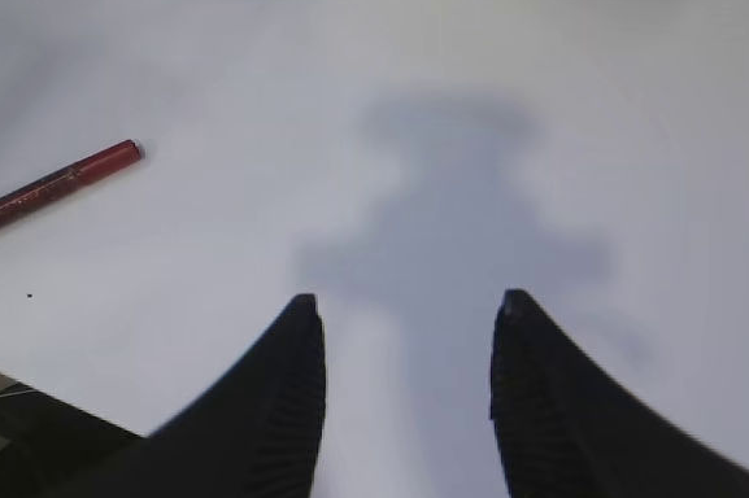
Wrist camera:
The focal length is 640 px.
Query: Tell me how far the end effector's fingertips are from the red pen. A rough figure will do.
Result: approx. 30cm
